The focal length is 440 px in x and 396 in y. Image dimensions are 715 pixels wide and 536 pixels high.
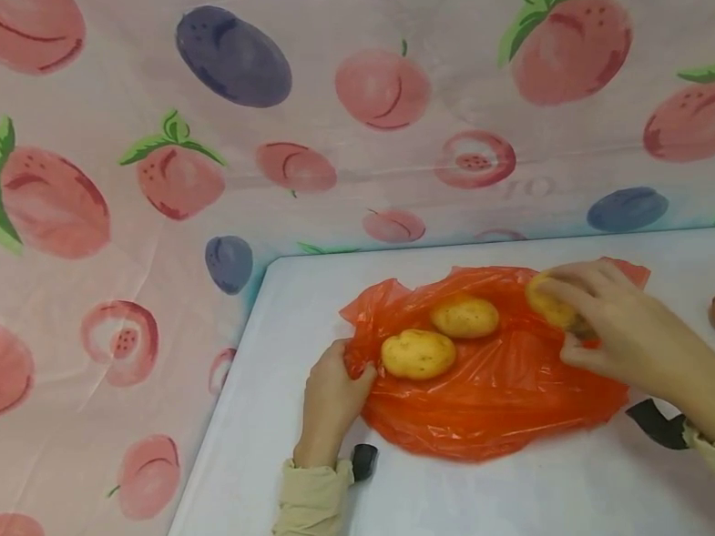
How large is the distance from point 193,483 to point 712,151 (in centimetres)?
74.5

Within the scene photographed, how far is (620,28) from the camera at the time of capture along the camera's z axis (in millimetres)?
363

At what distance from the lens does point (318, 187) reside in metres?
0.597

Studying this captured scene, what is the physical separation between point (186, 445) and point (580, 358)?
1.577ft

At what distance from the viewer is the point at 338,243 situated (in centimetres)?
71.4

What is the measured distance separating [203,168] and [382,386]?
0.385m

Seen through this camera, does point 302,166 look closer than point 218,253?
Yes

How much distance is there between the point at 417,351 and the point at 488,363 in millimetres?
95

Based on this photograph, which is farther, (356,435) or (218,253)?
(218,253)

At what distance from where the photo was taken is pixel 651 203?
541 mm

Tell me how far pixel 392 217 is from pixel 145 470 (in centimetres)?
44.4

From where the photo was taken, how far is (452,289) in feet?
1.708

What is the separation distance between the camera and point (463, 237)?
67.2 cm

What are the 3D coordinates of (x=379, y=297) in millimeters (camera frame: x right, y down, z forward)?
(29, 42, 559)

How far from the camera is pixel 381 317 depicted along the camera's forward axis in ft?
1.783

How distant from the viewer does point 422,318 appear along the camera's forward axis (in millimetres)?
549

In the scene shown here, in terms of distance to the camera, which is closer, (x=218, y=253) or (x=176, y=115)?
(x=176, y=115)

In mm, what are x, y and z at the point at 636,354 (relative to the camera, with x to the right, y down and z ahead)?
(206, 71, 300)

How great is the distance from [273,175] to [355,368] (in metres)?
0.294

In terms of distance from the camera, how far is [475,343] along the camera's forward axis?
55.7 centimetres

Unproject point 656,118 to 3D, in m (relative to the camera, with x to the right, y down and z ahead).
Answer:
(0.316, -0.176, 0.431)
